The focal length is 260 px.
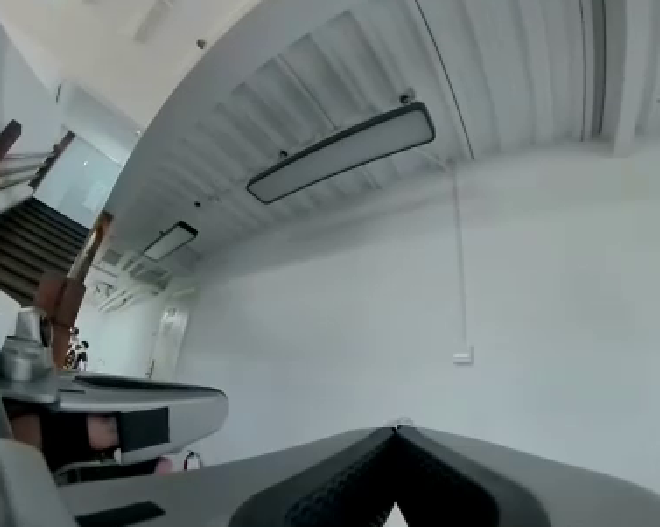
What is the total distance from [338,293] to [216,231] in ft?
6.342

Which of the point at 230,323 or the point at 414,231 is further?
the point at 230,323

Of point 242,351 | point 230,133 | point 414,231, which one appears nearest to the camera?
point 414,231

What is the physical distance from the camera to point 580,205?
3.198 feet

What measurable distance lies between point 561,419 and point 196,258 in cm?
411.6

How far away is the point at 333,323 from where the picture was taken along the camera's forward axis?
5.309 feet

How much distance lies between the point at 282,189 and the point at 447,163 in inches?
43.30

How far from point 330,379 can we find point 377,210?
117.3cm

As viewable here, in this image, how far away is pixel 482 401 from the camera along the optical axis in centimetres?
89.1

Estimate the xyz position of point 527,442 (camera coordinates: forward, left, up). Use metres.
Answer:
(0.694, -0.742, -0.699)

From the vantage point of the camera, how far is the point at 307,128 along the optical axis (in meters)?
1.684

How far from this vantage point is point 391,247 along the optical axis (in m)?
1.621

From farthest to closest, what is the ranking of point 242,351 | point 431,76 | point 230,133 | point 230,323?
point 230,323 → point 242,351 → point 230,133 → point 431,76

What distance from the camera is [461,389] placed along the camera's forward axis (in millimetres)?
973

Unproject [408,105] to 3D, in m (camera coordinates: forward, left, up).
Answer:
(1.082, -0.320, 0.721)

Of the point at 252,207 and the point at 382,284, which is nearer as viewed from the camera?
the point at 382,284

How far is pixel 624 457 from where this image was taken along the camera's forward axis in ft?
1.367

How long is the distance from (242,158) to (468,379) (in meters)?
2.088

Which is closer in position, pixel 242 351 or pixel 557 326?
pixel 557 326

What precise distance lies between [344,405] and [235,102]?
1917mm

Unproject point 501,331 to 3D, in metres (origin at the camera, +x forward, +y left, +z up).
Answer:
(0.979, -0.753, -0.297)

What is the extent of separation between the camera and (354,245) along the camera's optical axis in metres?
1.830

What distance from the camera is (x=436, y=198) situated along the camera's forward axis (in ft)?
5.216
